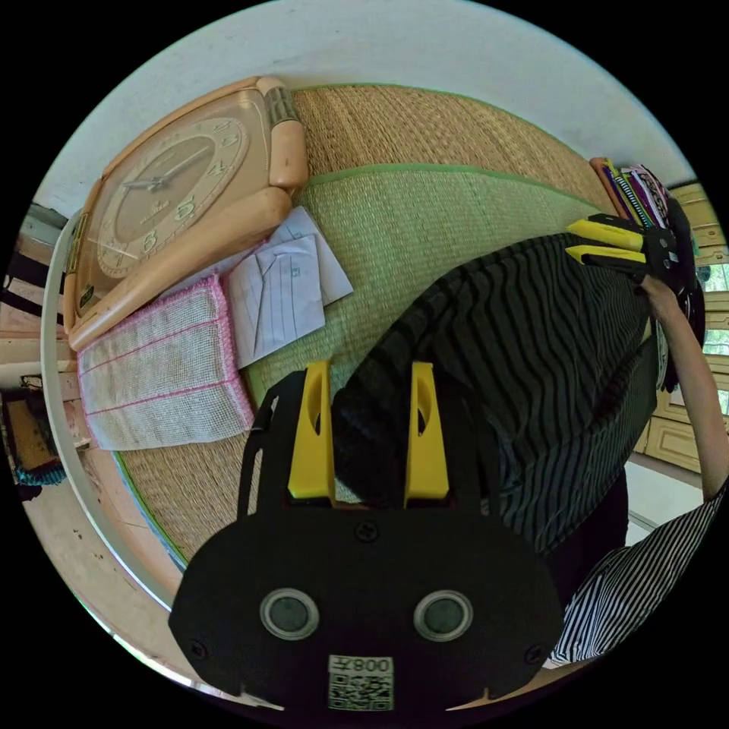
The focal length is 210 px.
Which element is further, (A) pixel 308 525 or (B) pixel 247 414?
(B) pixel 247 414

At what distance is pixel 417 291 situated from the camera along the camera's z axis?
184mm

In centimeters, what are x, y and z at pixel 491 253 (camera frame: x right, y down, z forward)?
(13.5, -12.8, 18.6)

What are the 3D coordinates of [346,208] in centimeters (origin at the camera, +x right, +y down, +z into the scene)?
(-1.9, -15.8, 16.9)

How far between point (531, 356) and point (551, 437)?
110 millimetres

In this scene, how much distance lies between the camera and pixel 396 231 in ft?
0.581

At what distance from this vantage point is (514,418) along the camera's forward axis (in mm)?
183

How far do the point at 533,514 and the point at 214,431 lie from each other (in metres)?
0.414

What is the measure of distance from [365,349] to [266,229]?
12.5cm

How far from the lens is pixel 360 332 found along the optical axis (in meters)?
0.181

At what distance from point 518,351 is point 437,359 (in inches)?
3.86

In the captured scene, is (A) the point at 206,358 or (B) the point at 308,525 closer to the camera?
(B) the point at 308,525

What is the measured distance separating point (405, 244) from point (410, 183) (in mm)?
85

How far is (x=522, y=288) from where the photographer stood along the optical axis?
0.185 m

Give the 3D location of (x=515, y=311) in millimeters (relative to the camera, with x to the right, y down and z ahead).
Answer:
(156, -64, 187)

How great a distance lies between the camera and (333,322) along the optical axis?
0.580 feet

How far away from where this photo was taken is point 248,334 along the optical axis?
0.161 m

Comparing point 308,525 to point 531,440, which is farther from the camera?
point 531,440

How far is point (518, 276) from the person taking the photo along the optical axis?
182mm

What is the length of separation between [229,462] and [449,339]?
24.1 cm

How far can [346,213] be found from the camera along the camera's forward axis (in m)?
0.170
